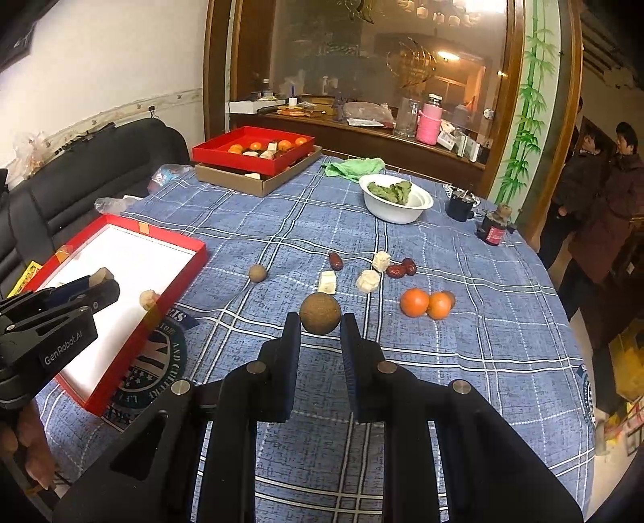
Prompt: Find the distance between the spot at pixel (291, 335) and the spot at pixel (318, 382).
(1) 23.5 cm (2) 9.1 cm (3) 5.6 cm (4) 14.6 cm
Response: 4

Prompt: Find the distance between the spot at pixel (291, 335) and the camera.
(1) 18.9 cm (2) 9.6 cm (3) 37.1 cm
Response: 2

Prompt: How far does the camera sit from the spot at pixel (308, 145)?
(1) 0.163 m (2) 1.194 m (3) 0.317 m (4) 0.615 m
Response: 4

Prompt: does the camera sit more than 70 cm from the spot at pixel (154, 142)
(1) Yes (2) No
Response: 1

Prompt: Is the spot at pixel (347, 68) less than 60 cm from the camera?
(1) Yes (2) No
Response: 2

